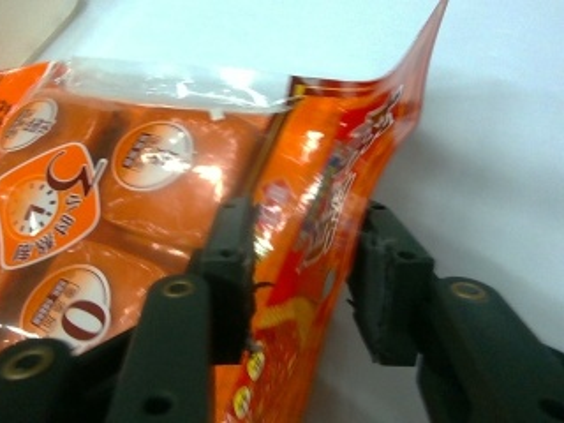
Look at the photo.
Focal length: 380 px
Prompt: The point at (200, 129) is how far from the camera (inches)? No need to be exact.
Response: About 6in from the camera.

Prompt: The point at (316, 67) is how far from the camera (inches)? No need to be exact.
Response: About 7in from the camera.

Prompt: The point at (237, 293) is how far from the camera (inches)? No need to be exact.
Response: About 3in from the camera.

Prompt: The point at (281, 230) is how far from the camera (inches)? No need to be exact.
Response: About 4in from the camera.

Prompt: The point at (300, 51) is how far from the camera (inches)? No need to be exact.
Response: About 8in from the camera.

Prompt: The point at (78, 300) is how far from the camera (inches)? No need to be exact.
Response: About 6in from the camera.

